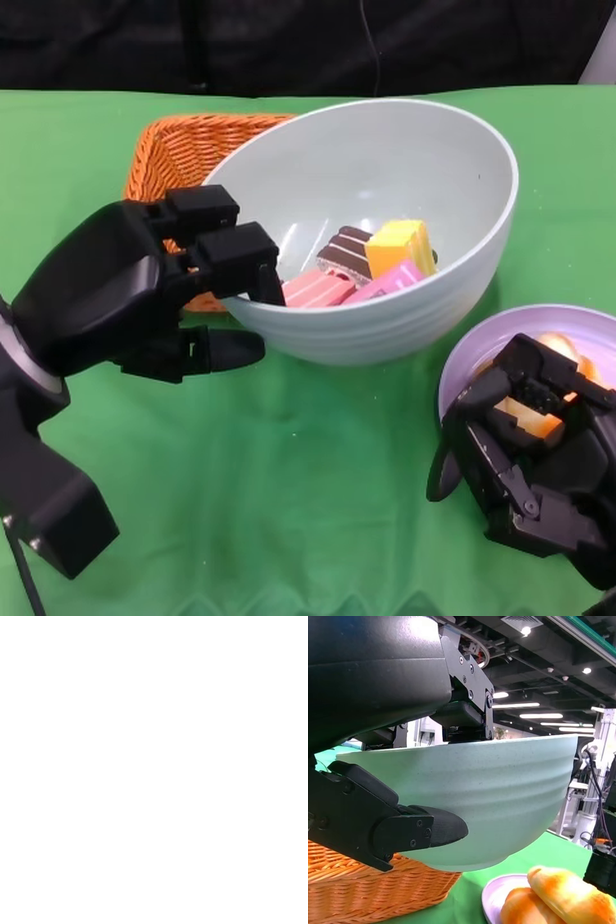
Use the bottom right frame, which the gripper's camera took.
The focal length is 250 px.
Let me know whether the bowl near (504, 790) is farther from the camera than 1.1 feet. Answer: no
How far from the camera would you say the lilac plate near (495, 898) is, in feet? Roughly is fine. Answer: Relative to the camera, the lilac plate near (495, 898) sits at a depth of 1 foot.
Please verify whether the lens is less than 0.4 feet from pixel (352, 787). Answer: yes
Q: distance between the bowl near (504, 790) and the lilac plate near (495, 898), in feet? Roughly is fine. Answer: The straight-line distance between the bowl near (504, 790) and the lilac plate near (495, 898) is 1 foot.
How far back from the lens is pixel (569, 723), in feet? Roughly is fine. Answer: The camera is separated from pixel (569, 723) by 20 feet.
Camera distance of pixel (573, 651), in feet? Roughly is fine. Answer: Seen from the camera, pixel (573, 651) lies at a depth of 15 feet.
